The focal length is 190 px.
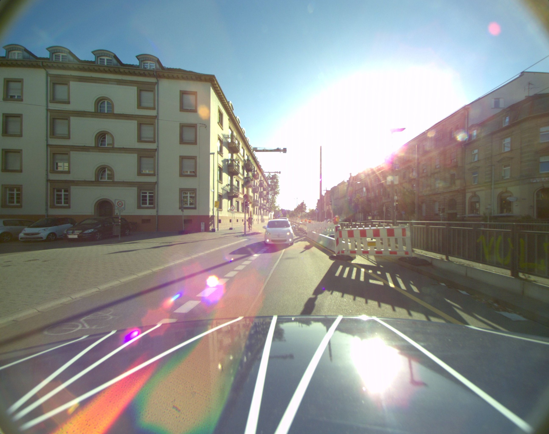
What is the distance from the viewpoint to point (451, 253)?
4.78 m

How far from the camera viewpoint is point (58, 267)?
6534 millimetres

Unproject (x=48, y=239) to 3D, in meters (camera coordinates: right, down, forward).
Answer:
(-14.29, 1.27, 12.11)

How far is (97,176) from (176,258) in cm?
1675

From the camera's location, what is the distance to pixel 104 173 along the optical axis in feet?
60.0

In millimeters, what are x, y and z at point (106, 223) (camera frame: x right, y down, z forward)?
(-12503, 342, 14267)

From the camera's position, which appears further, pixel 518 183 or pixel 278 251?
pixel 518 183

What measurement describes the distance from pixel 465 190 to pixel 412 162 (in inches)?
600

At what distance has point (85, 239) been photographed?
12.1 m

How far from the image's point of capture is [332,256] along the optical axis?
8.30 meters

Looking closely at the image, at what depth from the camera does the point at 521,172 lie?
23.1 m

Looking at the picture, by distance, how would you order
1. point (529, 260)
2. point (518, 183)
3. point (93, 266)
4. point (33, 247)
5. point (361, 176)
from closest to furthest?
point (529, 260) → point (93, 266) → point (33, 247) → point (518, 183) → point (361, 176)

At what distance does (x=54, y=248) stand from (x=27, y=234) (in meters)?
3.11

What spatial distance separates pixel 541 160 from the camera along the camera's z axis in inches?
926

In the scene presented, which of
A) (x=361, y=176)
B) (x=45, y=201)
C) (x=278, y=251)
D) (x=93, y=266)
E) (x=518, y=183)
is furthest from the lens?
(x=361, y=176)

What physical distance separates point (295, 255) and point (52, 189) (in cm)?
2323

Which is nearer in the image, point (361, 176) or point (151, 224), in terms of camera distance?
point (151, 224)

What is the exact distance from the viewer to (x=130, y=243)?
12404 millimetres

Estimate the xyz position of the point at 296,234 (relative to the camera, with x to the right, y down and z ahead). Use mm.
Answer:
(2070, 1518, 19149)

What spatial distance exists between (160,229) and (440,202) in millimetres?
44882

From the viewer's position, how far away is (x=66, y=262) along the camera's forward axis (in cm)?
727

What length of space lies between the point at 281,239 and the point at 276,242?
95 cm

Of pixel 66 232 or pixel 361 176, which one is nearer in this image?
pixel 66 232
